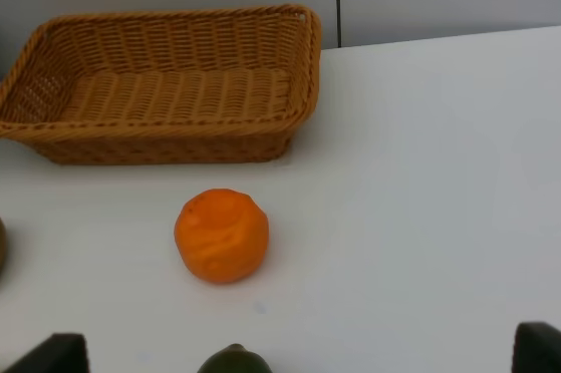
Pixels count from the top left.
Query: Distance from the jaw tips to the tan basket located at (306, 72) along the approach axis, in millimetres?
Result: Around 439 mm
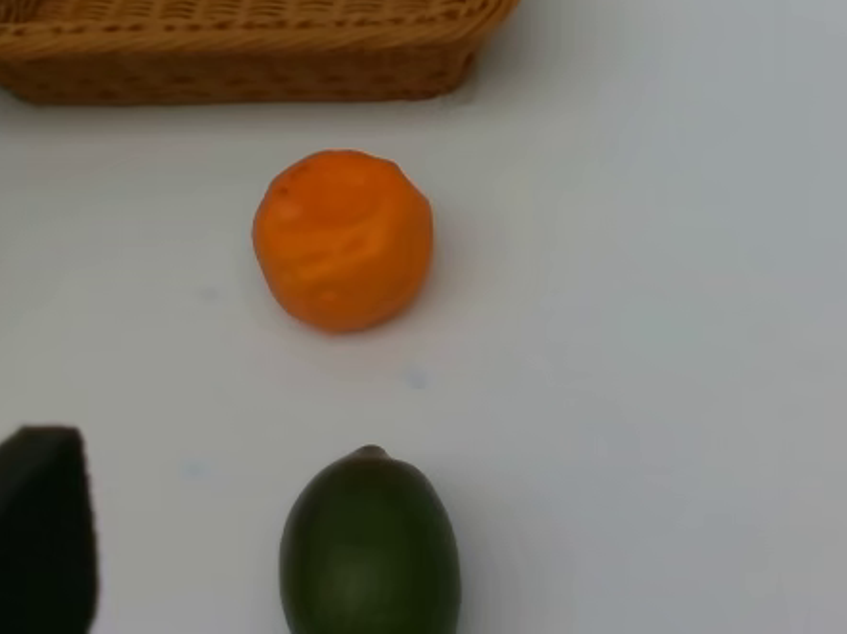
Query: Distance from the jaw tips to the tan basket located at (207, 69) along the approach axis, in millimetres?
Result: Around 415 mm
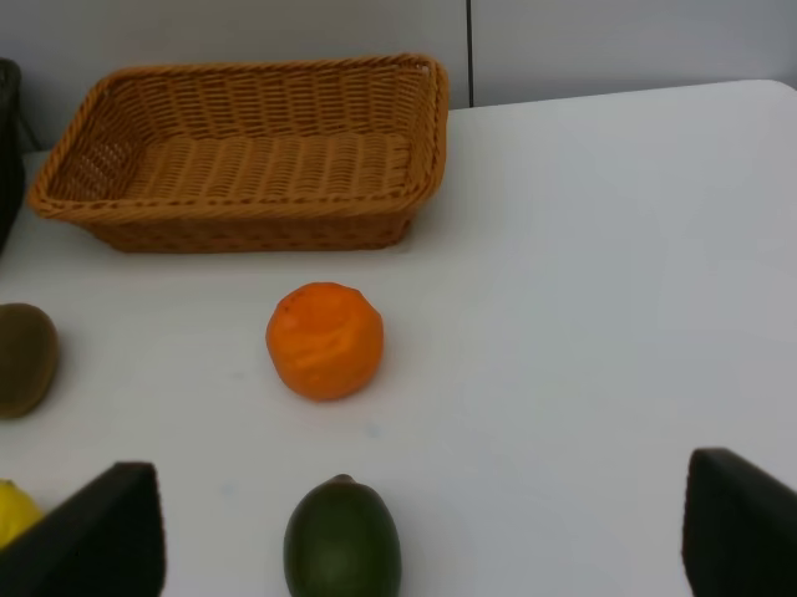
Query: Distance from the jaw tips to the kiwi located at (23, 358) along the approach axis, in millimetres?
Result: Around 318 mm
